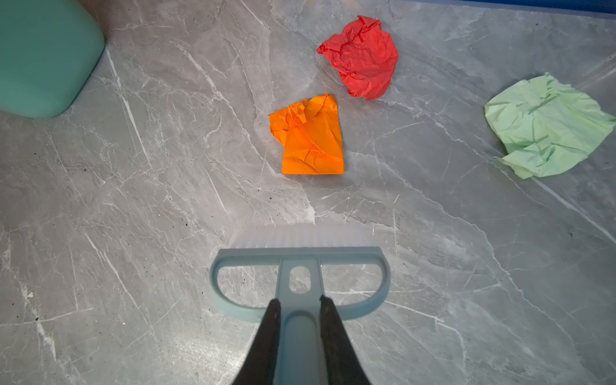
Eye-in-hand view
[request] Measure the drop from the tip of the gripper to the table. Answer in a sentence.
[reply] I'd estimate 163 mm.
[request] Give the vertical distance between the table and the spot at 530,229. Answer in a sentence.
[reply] It's 0 mm up.
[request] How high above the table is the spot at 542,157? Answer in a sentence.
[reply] It's 24 mm up.
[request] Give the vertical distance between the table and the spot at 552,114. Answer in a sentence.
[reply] It's 17 mm up.
